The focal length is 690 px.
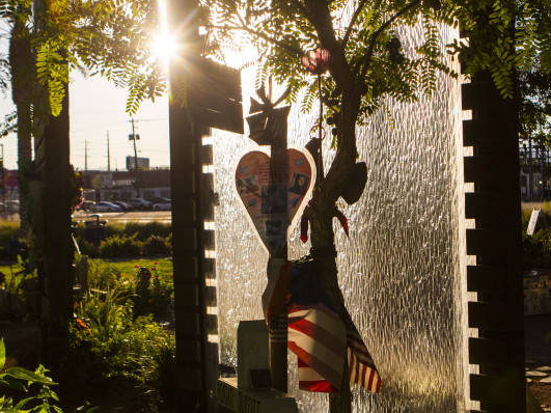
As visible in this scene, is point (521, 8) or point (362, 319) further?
point (362, 319)

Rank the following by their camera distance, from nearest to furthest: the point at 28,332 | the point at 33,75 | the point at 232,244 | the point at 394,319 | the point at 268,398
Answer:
the point at 268,398 → the point at 33,75 → the point at 394,319 → the point at 232,244 → the point at 28,332

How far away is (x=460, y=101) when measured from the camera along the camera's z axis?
4880mm

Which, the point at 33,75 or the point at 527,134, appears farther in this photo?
the point at 527,134

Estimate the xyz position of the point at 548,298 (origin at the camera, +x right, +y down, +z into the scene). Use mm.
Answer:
(4776, 1607, 11867)

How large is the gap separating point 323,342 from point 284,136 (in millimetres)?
1274

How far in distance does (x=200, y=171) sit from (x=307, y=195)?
8.04ft

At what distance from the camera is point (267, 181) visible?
4178 mm

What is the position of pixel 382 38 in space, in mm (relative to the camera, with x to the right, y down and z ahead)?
(614, -961, 3881)

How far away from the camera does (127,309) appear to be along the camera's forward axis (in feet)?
30.9

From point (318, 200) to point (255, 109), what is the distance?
1147mm

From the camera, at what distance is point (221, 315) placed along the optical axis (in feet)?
24.7

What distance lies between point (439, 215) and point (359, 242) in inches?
38.3

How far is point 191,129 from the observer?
6323 mm

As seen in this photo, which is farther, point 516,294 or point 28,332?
point 28,332

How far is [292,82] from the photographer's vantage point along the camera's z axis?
4.01 metres

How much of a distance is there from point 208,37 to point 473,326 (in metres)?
2.65

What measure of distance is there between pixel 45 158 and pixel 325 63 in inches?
202

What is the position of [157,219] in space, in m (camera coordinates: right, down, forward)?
(-7.42, 0.80, 43.94)

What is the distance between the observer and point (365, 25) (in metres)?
3.95

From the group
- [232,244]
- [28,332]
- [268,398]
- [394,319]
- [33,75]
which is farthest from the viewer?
[28,332]

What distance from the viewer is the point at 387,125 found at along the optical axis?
5.71 m

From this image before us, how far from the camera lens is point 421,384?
17.7 ft
